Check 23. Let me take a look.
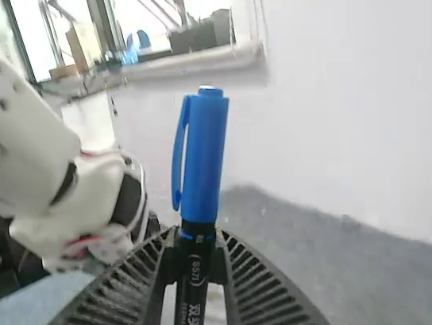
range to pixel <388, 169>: 47.0cm
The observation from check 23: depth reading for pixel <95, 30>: 144.8cm
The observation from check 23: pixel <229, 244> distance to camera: 11.9cm
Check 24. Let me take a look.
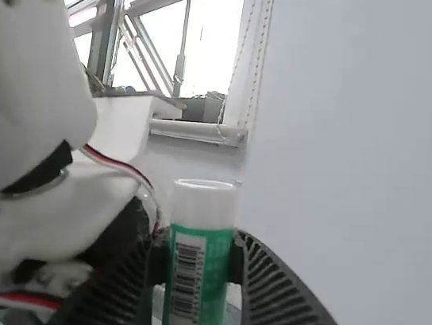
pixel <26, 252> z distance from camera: 10.5cm
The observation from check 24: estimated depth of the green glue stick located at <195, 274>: 11.2cm
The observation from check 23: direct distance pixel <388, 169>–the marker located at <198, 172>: 42.8cm
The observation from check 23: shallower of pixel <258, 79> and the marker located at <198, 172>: The marker located at <198, 172>
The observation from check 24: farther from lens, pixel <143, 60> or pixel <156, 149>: Pixel <143, 60>
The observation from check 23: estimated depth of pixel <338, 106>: 50.6cm
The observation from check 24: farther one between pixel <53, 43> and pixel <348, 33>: Pixel <348, 33>
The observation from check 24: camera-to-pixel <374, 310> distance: 39.6cm
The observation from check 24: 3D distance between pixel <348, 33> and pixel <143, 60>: 110.9cm
